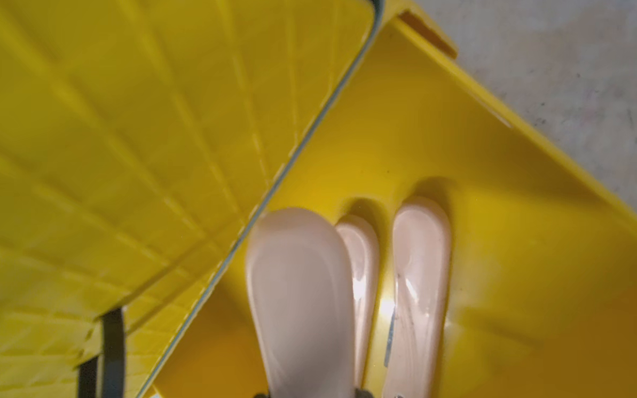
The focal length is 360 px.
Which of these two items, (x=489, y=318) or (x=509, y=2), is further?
(x=489, y=318)

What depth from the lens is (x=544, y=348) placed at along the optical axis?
0.142 m

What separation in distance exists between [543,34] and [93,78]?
5.54 inches

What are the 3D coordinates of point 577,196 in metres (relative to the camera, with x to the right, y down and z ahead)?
(0.091, -0.001, 0.128)

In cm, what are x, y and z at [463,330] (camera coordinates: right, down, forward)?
(6.3, 5.3, 15.8)

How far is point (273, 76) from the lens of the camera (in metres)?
0.060

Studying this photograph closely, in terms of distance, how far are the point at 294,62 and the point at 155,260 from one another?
5.0cm

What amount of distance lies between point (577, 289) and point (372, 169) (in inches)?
3.46

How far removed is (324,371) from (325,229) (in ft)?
0.098

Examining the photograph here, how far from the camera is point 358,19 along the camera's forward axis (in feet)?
0.213

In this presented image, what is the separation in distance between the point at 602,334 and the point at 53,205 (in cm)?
16.0

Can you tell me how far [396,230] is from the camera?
153 millimetres

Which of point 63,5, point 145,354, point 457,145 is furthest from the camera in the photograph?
point 457,145

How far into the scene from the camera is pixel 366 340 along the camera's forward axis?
0.576 feet

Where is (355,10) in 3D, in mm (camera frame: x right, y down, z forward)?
(7, -31, 63)

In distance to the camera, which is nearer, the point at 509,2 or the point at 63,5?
the point at 63,5

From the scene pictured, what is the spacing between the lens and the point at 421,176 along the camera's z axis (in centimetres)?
15.3

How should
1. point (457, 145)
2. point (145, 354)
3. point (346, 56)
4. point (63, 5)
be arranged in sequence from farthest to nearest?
point (457, 145) > point (145, 354) > point (346, 56) > point (63, 5)

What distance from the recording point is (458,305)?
158mm

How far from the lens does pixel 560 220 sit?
132 millimetres

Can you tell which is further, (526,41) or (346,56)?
(526,41)

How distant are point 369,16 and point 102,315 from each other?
8.2 centimetres

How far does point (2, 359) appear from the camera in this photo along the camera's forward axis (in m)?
0.066
